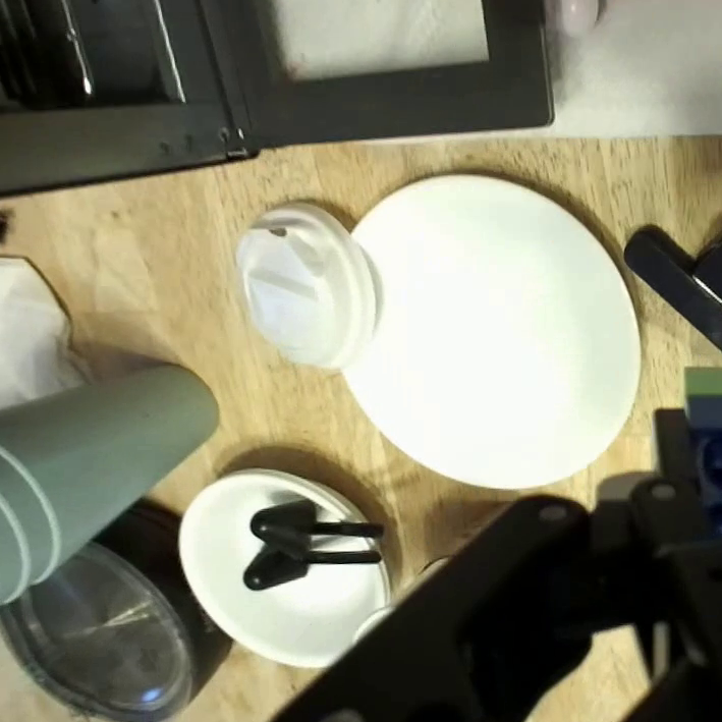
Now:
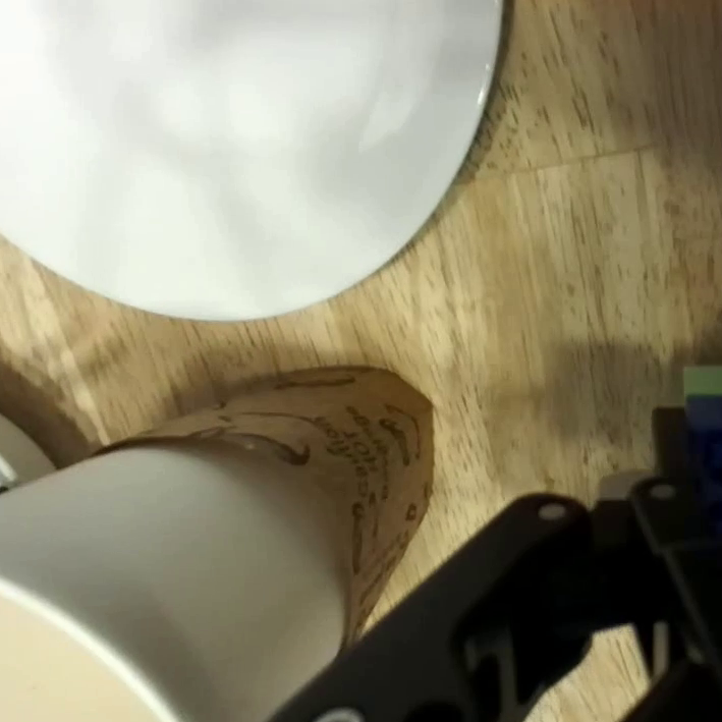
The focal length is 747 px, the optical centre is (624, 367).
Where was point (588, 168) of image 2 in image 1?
hidden
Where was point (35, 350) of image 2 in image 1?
[370, 473]
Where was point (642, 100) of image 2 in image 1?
hidden
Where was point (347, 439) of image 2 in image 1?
hidden
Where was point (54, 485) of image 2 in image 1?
hidden
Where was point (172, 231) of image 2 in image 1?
[462, 438]
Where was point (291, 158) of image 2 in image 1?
[528, 418]
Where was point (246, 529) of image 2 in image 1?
hidden
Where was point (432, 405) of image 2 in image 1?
hidden
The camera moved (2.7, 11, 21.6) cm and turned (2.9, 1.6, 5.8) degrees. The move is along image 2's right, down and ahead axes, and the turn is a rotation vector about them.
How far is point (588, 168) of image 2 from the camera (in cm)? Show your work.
In image 1: hidden, so can't triangulate
Depth by eye ≈ 19.2 cm
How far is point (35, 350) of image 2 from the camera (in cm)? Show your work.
In image 1: (370, 473)
Lens distortion: small
Without the rotation = (370, 473) rotated by (-2.9, -1.6, -5.8) degrees = (358, 540)
Parallax in x = 358 − 35 = 323 px
Pixels from centre = 358 − 624 = -266 px
Depth = (focal length × move right − pixels from centre × move ahead) / parallax = (747 × 2.7 − (-266) × 21.6) / 323 = (2016.9 − (-5745.6)) / 323 = 7762.5 / 323 = 24.0 cm
